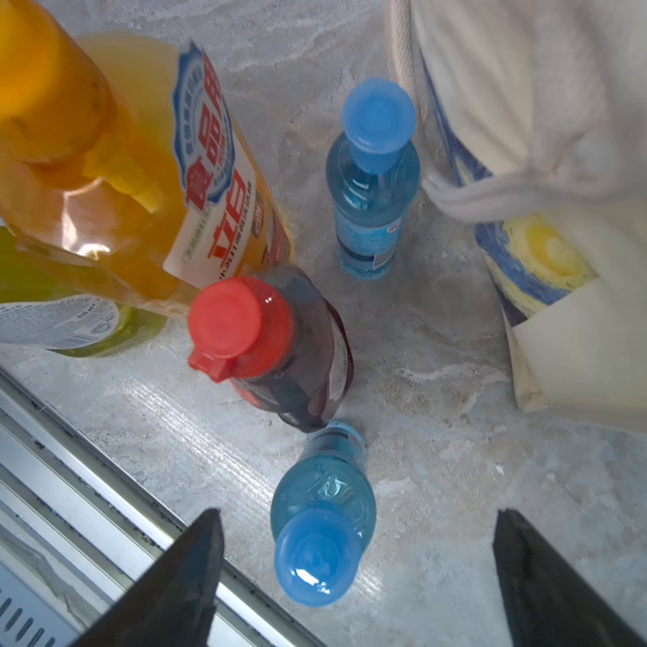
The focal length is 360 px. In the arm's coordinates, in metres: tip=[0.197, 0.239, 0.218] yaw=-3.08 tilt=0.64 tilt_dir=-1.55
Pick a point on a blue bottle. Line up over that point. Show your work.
Blue bottle: at (322, 493)
Spot straight below the gripper: (364, 469)
Error right in the image ≈ -0.017 m
Error up in the image ≈ -0.007 m
Image right, in the arm's axes = (cos(yaw), sin(yaw)) = (cos(-3.08), sin(-3.08)) = (-0.998, -0.062)
Image up, in the arm's axes = (-sin(yaw), cos(yaw)) = (0.062, -0.998)
Move = error right × image right + error up × image up = -0.017 × (-0.998, -0.062) + (-0.007) × (0.062, -0.998) = (0.017, 0.008) m
Target = tip + move = (0.197, 0.239) + (0.017, 0.008) = (0.214, 0.247) m
Distance to move = √(0.017² + 0.008²) = 0.019 m
Lined up before moving (within 0.02 m)? 0.019 < 0.02, so yes
